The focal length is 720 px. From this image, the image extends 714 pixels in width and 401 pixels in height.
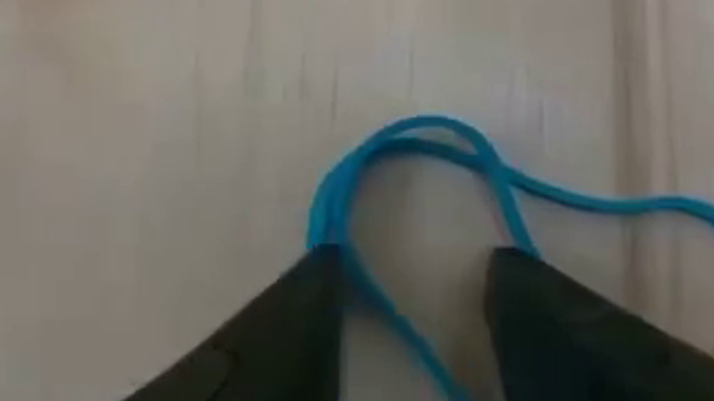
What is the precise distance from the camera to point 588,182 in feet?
0.285

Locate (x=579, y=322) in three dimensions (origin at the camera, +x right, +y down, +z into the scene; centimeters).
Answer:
(2.1, 1.1, 6.8)

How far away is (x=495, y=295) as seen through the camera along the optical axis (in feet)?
0.269

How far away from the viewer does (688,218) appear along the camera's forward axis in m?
0.088

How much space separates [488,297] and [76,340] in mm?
49

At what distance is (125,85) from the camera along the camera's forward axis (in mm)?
85

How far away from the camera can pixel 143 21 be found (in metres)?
0.084

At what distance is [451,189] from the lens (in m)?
0.087

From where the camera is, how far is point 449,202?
0.087m

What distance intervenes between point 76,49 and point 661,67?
70 mm

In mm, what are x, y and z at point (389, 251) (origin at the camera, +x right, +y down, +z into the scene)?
(4, 6, 87)

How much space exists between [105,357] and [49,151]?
2.6cm

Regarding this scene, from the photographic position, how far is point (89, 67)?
85 millimetres

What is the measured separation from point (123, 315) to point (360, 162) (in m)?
0.034

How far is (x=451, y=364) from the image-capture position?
0.089 meters

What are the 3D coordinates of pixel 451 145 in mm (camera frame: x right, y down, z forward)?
(11, -7, 86)

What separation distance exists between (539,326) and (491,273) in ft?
0.043

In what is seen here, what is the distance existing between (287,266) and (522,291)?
0.028 m
